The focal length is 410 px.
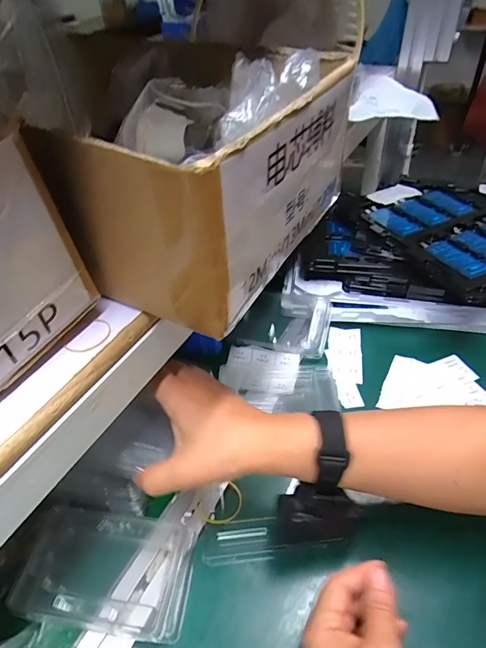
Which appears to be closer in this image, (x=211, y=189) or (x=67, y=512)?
(x=211, y=189)

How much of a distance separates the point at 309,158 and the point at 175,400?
20.7 cm

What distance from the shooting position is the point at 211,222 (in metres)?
0.211

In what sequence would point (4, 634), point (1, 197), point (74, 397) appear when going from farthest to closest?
point (4, 634) → point (74, 397) → point (1, 197)

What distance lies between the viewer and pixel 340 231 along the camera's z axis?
2.183 ft

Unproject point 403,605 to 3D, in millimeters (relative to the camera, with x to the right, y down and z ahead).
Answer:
(135, 237, 346)

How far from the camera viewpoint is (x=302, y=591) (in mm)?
353

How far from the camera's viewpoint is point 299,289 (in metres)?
0.602

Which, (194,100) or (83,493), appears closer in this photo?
(194,100)

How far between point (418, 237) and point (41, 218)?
0.535 meters

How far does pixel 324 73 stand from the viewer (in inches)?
13.38

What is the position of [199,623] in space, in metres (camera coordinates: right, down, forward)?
(-0.036, 0.248, 0.340)

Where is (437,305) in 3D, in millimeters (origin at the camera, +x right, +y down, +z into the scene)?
(268, -26, 566)

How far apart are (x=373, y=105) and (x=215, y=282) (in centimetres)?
53.7

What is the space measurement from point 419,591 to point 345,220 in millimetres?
492

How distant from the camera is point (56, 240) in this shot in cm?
22.7

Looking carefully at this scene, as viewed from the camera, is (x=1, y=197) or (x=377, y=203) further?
(x=377, y=203)

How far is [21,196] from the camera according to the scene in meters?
0.200

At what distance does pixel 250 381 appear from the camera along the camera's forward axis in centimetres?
52.2

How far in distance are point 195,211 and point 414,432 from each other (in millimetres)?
246

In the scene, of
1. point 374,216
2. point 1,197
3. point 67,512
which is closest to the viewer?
point 1,197

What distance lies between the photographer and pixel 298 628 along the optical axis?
0.335 m

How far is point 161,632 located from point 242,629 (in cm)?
6.6
